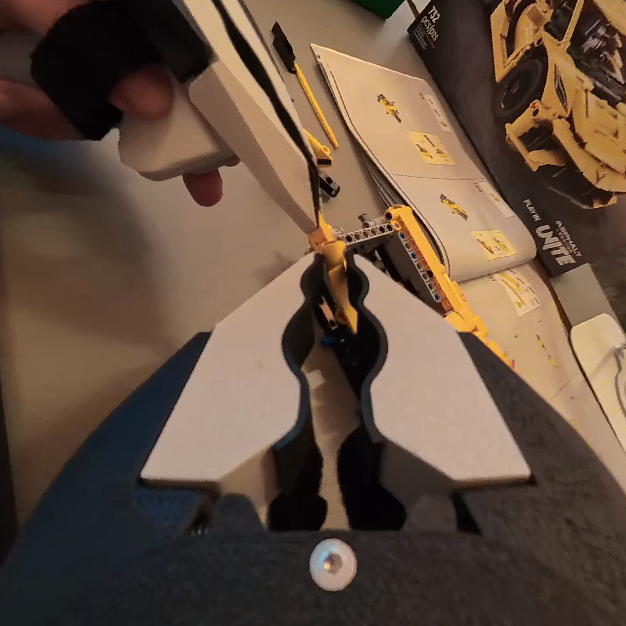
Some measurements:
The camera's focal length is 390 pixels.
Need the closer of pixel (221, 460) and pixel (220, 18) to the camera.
Pixel (221, 460).

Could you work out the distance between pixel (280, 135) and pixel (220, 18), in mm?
45mm.

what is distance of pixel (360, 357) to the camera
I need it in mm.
230mm.

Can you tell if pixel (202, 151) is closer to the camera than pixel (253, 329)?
No.

